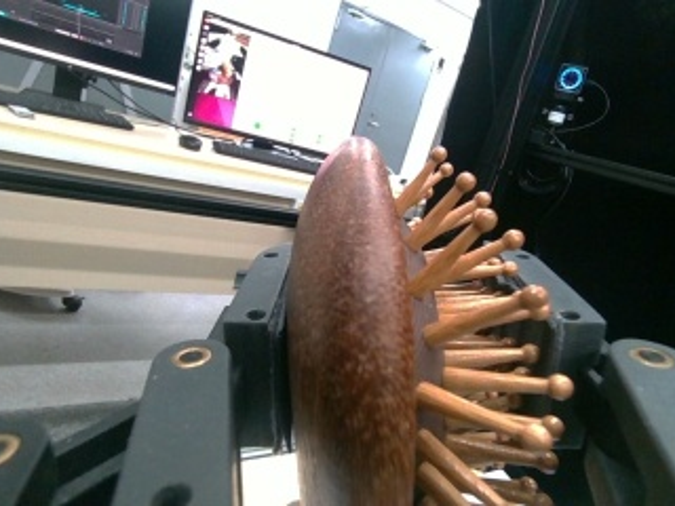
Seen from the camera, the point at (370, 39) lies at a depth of 4.1 m.
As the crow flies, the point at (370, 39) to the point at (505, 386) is 4.5 m.
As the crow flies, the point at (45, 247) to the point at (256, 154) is 0.7 m.
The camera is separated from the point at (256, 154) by 1.5 m.
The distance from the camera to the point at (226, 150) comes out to 1.4 m.
